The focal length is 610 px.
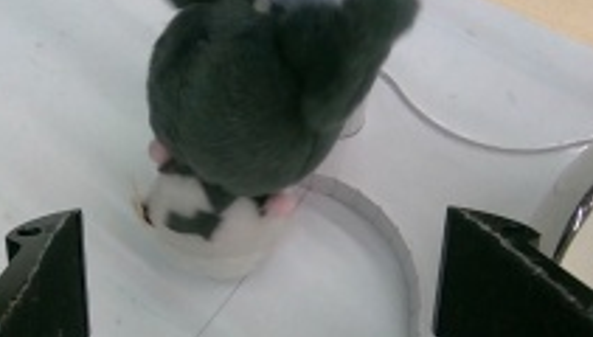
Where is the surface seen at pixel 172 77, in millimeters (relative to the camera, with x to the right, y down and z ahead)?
(-37, -27, 179)

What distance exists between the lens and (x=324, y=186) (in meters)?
0.252

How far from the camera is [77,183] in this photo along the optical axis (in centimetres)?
25.5

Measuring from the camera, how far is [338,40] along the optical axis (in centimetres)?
15.9

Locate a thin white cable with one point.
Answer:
[462,136]

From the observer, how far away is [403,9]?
16.0cm

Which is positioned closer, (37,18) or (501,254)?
(501,254)

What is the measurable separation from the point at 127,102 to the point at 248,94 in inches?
4.86

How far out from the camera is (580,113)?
0.275 metres

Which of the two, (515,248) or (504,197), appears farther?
(504,197)

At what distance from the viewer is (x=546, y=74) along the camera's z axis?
0.930 ft

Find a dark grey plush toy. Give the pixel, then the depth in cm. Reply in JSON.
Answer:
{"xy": [251, 85], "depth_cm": 16.8}

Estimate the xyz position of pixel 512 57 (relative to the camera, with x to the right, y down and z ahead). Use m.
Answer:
(0.091, -0.047, 0.288)

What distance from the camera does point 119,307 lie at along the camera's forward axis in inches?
9.12

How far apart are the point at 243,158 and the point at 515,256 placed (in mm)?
97

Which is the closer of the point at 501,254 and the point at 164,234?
the point at 501,254

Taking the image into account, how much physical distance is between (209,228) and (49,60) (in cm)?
14.1

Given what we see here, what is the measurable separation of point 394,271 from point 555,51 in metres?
0.123

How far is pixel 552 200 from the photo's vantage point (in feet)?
0.593
